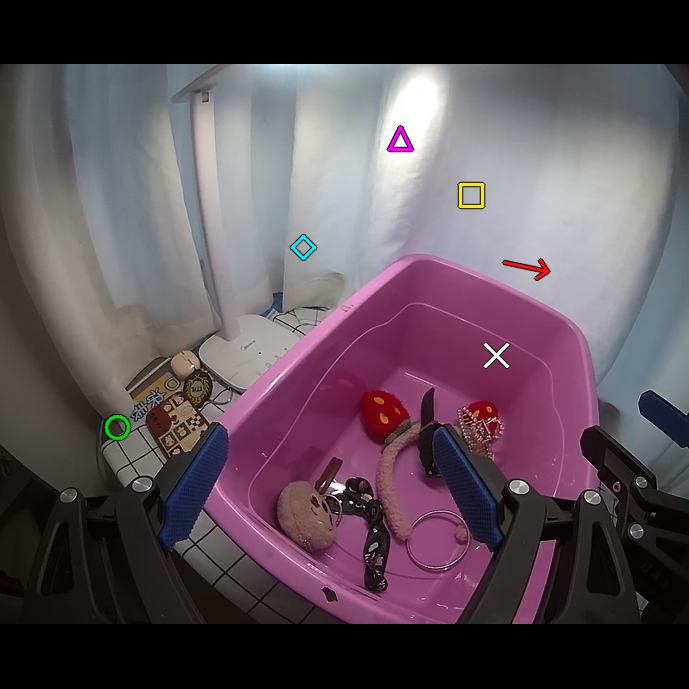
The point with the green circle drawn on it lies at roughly 32.8 cm from the camera.
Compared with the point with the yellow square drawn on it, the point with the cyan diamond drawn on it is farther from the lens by 14.0 cm.
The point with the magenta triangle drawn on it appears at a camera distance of 23.1 cm.
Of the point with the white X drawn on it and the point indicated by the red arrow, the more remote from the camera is the point with the white X drawn on it.
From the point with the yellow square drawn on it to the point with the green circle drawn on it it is 59.0 cm.
